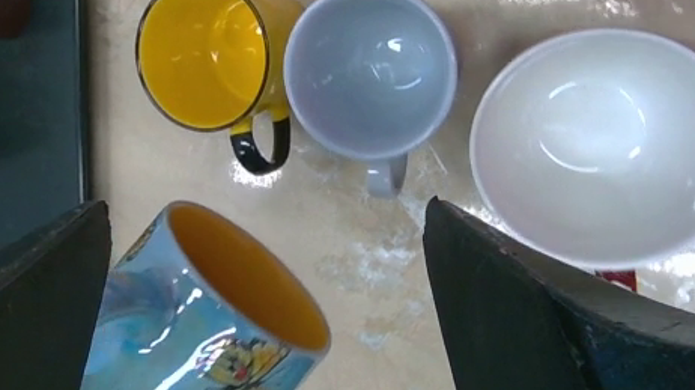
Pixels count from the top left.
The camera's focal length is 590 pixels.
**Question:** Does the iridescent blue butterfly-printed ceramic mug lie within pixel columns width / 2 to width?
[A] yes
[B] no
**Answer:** [B] no

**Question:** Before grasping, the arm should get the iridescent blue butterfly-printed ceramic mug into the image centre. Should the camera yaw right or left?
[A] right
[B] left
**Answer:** [B] left

